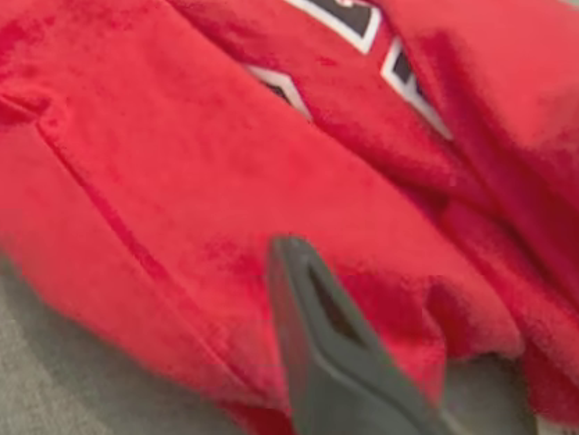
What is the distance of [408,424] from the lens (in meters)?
0.078

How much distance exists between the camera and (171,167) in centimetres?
14.3

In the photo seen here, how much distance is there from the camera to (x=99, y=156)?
141mm

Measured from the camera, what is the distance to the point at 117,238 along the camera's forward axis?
0.129 m

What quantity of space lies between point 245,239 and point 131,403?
40mm

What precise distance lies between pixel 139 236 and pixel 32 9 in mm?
65

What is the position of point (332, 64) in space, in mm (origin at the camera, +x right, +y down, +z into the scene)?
(9, -34, 157)

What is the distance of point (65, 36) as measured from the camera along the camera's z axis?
15.2 cm

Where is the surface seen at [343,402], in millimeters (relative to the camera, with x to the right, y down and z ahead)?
(6, 21, 82)

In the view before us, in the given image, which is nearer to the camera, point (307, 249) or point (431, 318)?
point (307, 249)

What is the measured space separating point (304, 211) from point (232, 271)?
0.067 feet

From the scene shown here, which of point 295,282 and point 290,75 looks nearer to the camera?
point 295,282

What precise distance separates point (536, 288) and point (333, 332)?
0.068 meters

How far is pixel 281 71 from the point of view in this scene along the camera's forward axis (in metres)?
0.159

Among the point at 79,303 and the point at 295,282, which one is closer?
the point at 295,282

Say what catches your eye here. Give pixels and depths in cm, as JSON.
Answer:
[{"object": "jersey", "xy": [222, 104], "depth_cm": 15.2}]

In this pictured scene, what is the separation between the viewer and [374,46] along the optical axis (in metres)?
0.158

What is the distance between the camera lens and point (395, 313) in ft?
0.447
